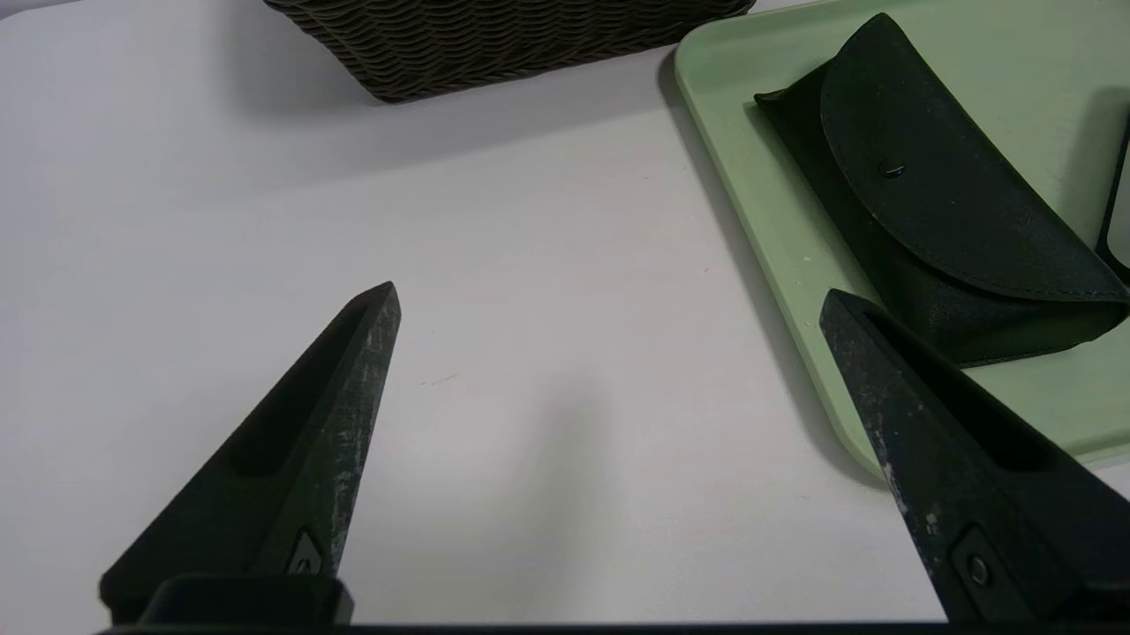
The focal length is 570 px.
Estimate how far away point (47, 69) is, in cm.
36.0
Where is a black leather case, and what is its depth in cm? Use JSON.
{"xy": [986, 274], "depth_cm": 21.5}
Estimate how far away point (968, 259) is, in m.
0.219
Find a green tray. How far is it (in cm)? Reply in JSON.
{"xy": [1029, 56], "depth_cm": 31.1}
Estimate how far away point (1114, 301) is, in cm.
20.2
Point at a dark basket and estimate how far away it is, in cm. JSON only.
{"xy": [418, 47], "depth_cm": 28.4}
